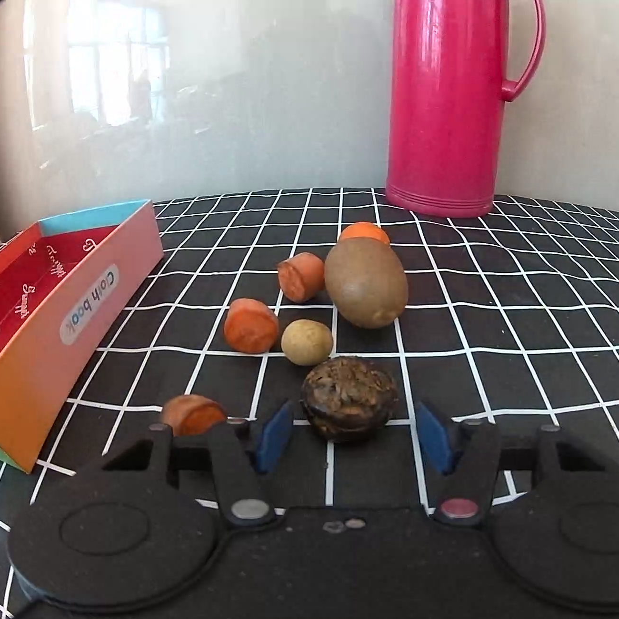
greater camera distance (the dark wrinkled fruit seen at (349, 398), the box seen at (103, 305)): the box
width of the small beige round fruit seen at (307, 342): 2.8 cm
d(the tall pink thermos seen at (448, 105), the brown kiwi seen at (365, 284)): 24.0 cm
